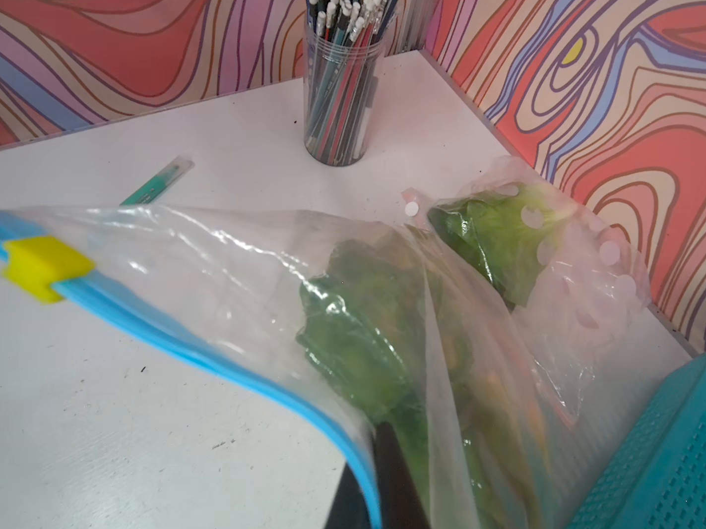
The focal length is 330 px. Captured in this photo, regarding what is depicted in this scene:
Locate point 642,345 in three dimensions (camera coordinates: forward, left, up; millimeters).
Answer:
(376, -344, -89)

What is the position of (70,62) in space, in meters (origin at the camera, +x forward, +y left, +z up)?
(0.398, 0.324, 0.219)

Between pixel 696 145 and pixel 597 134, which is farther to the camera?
pixel 597 134

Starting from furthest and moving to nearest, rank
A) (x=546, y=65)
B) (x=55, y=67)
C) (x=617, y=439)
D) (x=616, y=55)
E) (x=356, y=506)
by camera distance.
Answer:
(x=546, y=65) → (x=55, y=67) → (x=616, y=55) → (x=617, y=439) → (x=356, y=506)

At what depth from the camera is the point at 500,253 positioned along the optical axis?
307mm

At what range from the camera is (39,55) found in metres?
0.380

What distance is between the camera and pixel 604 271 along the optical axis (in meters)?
0.344

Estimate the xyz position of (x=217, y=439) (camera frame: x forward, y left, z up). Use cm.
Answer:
(29.4, 11.3, -13.7)

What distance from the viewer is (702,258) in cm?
36.6

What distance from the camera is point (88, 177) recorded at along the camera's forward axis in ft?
1.257

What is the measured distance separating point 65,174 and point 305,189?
257mm

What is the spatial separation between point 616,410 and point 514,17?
487 mm

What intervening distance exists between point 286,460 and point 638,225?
489 millimetres

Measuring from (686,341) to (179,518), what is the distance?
0.584 metres

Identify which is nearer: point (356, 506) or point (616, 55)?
point (356, 506)

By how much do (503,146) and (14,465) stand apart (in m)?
0.637

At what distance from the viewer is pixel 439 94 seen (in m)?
0.531

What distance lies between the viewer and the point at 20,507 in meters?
0.263

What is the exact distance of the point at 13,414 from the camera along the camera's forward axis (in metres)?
0.286

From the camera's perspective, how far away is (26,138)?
1.426 ft

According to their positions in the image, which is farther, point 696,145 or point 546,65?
point 546,65

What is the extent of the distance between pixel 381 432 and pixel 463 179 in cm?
42.5

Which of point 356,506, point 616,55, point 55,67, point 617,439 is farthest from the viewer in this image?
point 55,67
